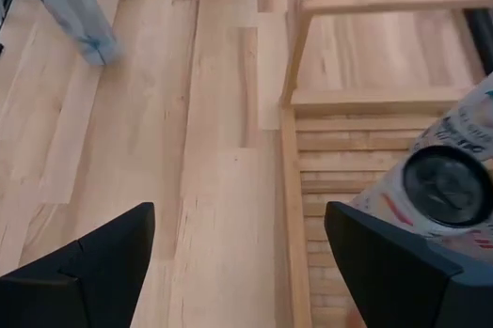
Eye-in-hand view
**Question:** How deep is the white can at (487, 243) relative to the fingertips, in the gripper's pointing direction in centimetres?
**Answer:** approx. 10.8 cm

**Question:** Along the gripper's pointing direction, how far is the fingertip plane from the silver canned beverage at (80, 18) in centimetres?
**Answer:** approx. 31.3 cm

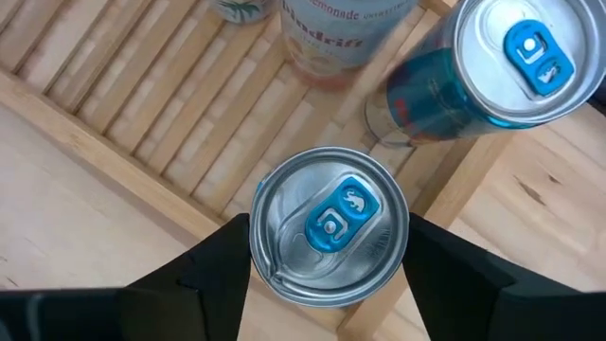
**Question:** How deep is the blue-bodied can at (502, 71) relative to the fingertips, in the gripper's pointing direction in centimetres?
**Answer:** approx. 1.1 cm

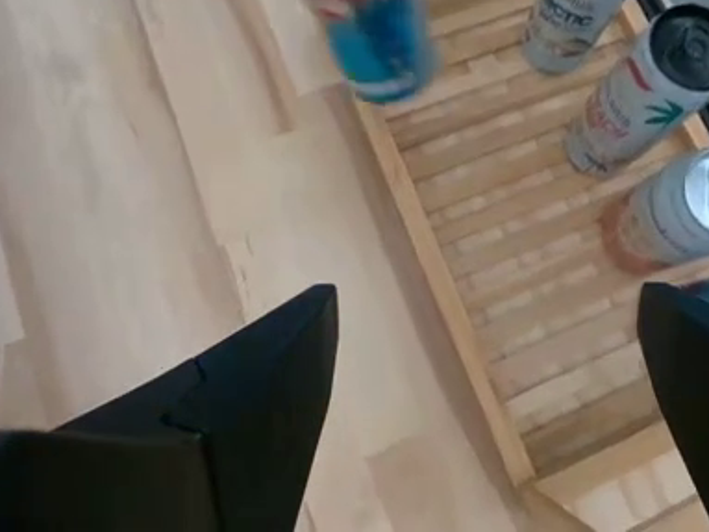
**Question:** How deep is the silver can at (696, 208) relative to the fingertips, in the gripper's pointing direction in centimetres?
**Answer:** approx. 22.9 cm

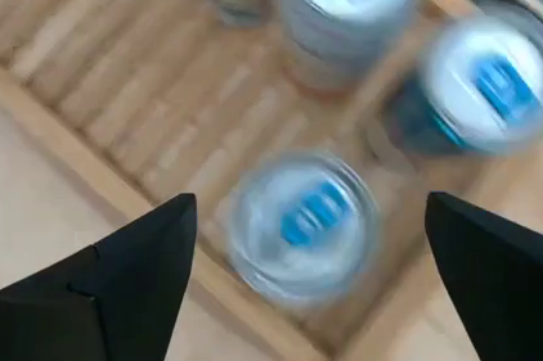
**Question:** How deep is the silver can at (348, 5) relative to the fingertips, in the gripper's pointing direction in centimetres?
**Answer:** approx. 8.3 cm

